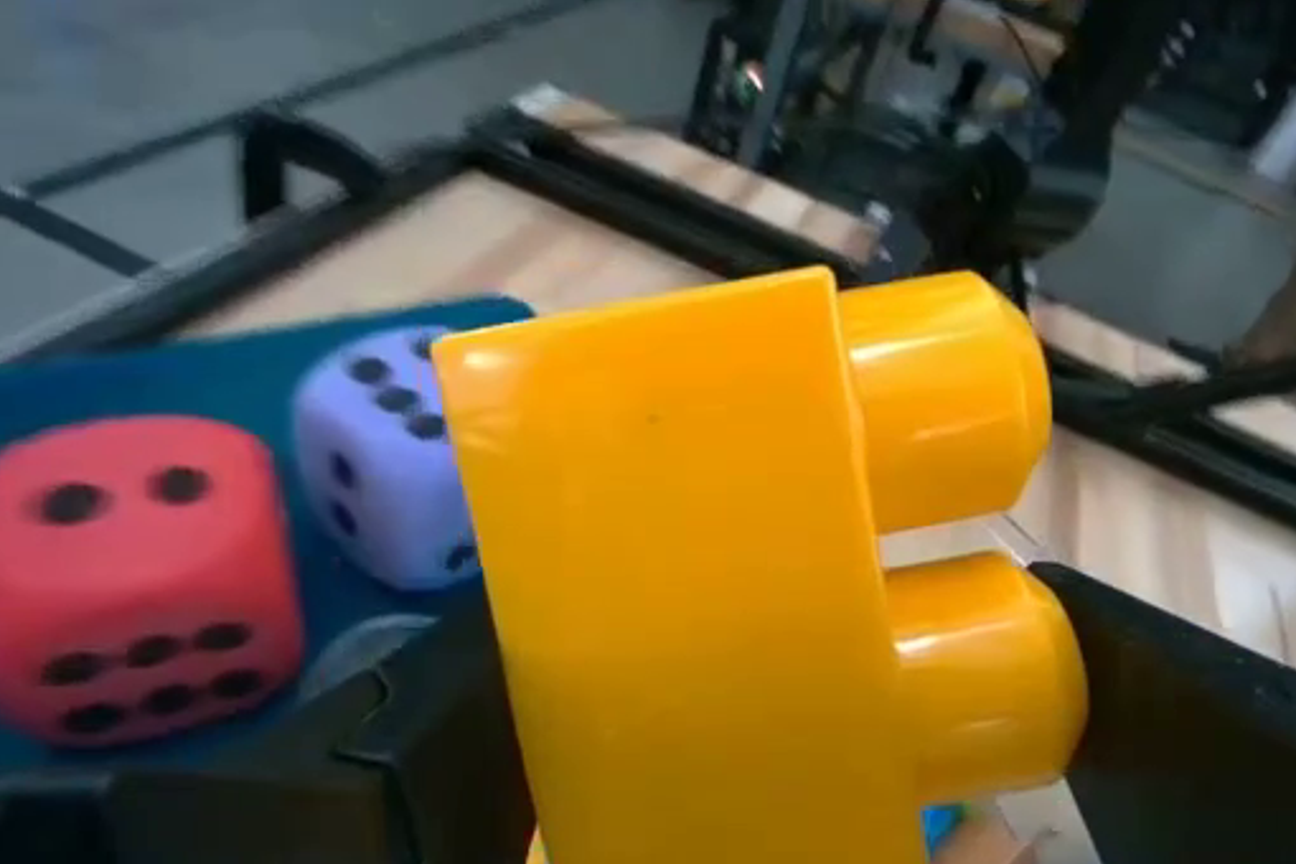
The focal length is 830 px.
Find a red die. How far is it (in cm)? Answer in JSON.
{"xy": [120, 557], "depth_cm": 23.6}
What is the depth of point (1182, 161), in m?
3.585
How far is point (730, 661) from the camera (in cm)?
7.7
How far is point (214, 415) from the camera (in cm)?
34.4
